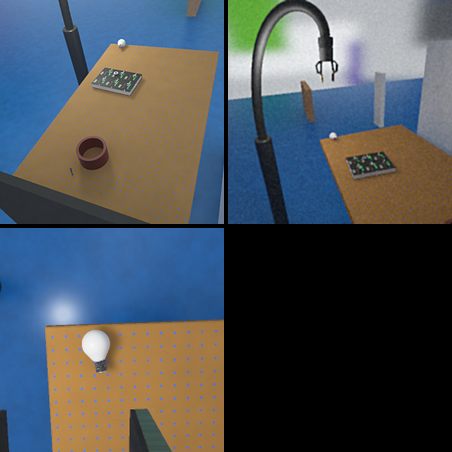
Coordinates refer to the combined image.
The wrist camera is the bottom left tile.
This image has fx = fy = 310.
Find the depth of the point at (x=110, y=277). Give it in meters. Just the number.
1.082
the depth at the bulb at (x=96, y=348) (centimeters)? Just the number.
40.1
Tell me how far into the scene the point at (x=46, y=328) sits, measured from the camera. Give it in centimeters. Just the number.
43.3
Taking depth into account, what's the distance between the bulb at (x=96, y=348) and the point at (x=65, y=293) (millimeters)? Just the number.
716
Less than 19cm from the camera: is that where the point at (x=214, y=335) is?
nope
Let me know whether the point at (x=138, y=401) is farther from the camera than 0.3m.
yep
